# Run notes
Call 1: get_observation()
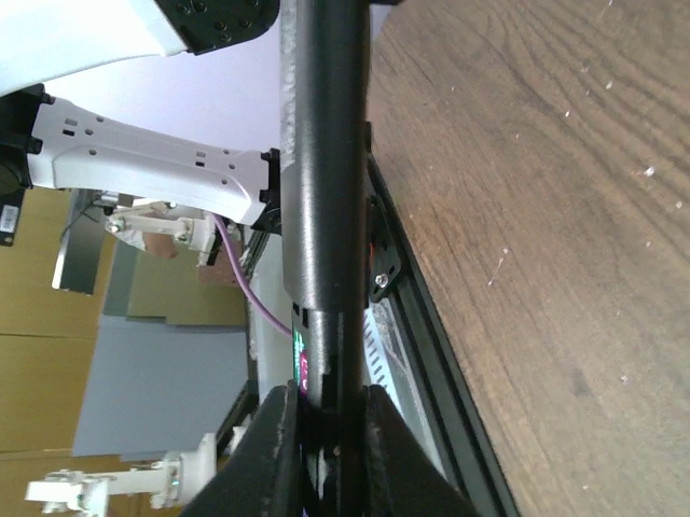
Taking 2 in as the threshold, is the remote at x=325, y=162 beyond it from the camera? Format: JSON {"value": true}
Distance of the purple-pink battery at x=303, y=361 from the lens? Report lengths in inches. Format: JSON {"value_in": 3.1}
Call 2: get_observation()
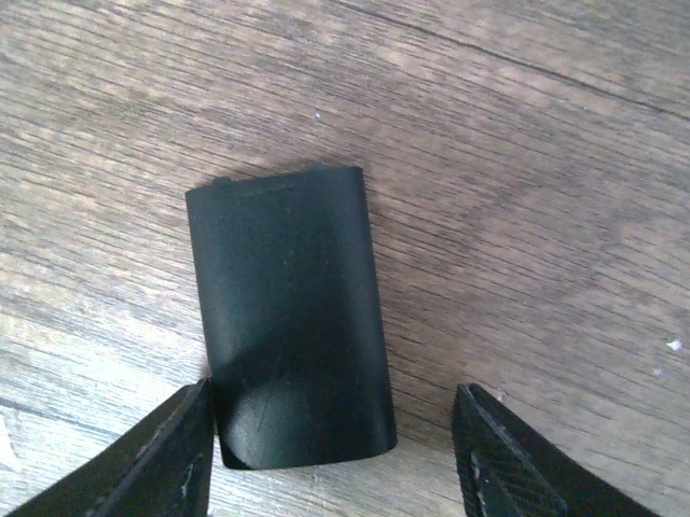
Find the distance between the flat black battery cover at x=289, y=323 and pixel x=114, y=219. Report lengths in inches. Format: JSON {"value_in": 1.9}
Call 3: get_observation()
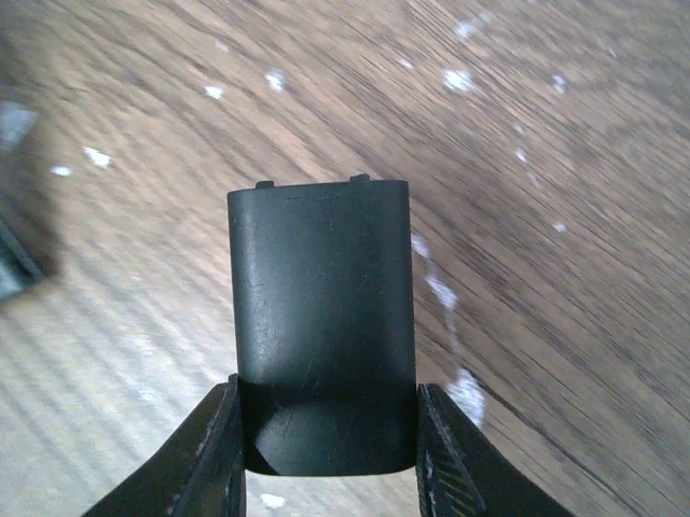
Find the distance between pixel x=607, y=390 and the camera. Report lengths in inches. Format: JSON {"value_in": 4.9}
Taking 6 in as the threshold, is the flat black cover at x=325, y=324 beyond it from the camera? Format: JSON {"value": false}
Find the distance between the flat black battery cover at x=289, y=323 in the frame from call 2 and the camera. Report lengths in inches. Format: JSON {"value_in": 3.5}
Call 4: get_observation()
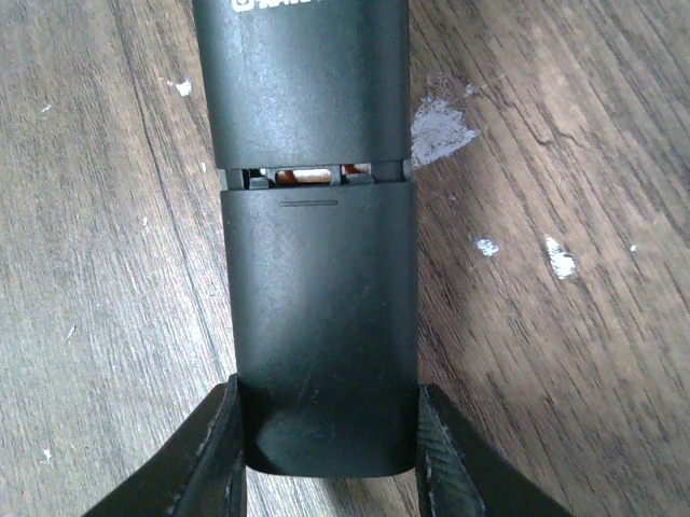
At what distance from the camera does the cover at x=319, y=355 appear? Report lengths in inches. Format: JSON {"value_in": 3.3}
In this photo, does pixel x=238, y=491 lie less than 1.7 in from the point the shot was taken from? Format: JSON {"value": false}
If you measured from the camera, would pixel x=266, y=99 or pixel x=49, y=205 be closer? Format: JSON {"value": "pixel x=266, y=99"}
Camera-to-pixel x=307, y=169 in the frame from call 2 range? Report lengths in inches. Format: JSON {"value_in": 3.7}
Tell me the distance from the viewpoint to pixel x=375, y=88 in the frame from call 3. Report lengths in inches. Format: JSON {"value_in": 5.6}
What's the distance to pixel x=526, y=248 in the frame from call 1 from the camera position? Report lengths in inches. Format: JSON {"value_in": 12.2}
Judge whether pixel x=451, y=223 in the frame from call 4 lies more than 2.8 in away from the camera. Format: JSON {"value": true}
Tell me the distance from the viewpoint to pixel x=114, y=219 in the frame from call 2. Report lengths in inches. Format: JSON {"value_in": 3.8}
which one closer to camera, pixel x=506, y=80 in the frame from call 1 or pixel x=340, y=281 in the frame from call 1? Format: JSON {"value": "pixel x=340, y=281 in the frame from call 1"}
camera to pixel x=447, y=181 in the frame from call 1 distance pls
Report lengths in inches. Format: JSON {"value_in": 15.9}
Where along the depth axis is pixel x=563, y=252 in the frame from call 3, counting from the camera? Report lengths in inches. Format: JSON {"value_in": 5.1}
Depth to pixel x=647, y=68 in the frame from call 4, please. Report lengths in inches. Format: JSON {"value_in": 3.9}
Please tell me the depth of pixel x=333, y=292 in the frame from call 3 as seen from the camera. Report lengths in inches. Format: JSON {"value_in": 3.4}
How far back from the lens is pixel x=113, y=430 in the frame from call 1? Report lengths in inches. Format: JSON {"value_in": 115.7}
